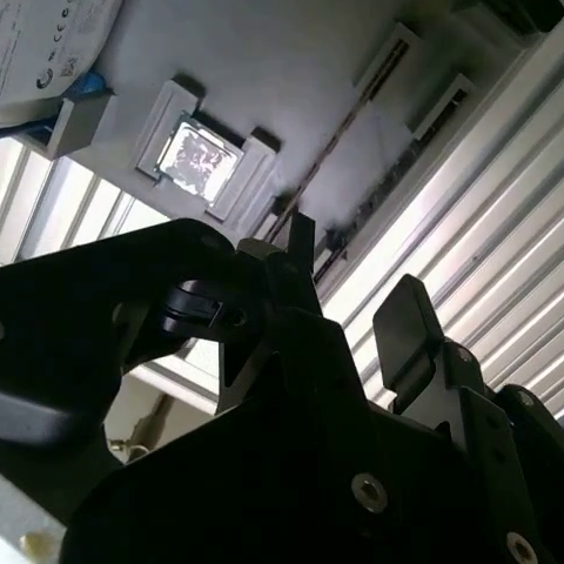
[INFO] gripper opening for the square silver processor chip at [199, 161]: 36 millimetres
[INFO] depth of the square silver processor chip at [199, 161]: 247 millimetres
